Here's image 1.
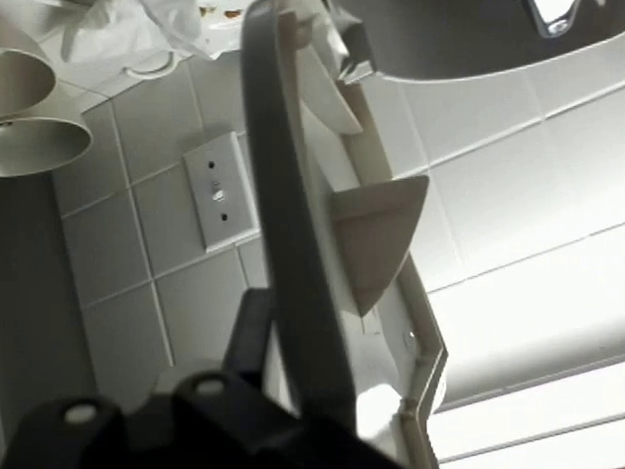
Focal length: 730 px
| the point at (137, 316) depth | 815 mm |
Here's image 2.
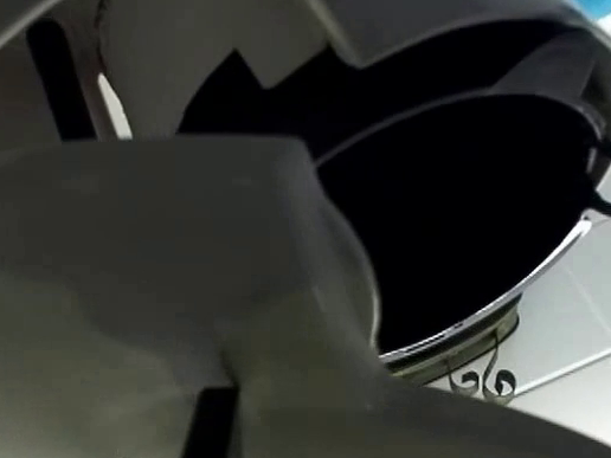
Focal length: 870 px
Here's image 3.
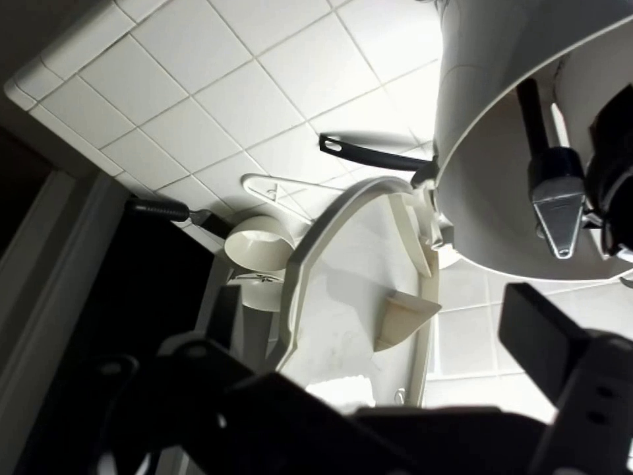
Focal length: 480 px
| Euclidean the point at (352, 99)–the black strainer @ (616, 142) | 391 mm |
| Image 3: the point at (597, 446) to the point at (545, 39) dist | 206 mm |
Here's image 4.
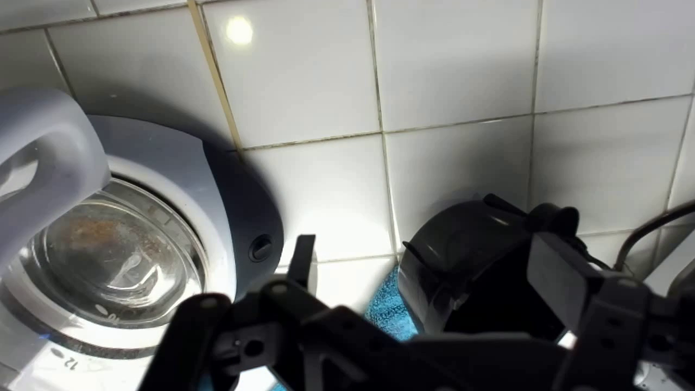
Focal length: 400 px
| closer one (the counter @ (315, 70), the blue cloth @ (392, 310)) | the counter |
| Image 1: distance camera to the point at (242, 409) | 110 mm |
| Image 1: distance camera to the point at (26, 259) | 886 mm |
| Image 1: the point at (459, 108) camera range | 675 mm |
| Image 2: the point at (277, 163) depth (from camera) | 147 mm |
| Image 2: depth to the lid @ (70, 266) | 156 mm |
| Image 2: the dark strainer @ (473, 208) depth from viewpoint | 292 mm |
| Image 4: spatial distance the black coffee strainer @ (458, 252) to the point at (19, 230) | 234 mm |
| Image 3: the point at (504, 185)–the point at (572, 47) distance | 188 mm |
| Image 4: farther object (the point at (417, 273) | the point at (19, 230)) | the point at (417, 273) |
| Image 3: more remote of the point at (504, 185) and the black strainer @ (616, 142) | the point at (504, 185) |
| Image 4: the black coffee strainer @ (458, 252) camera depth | 255 mm |
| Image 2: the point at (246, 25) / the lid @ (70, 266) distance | 94 mm |
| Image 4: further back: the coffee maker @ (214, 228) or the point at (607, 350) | the coffee maker @ (214, 228) |
